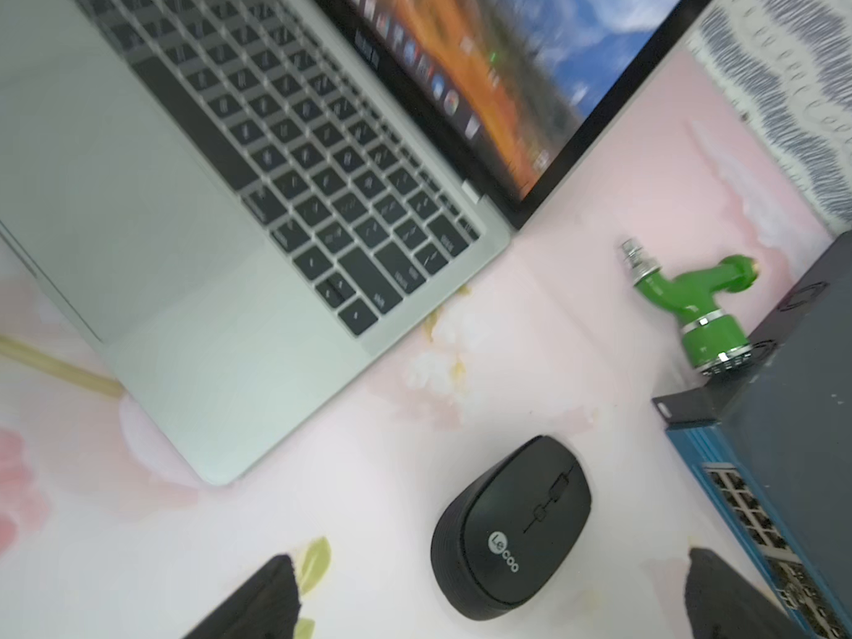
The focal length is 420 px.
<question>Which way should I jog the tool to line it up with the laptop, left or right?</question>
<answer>Left</answer>
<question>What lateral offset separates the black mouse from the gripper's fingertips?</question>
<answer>Right by 9 mm</answer>
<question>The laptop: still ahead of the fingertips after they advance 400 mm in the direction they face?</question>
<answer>No</answer>
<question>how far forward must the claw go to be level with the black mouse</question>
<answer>89 mm</answer>
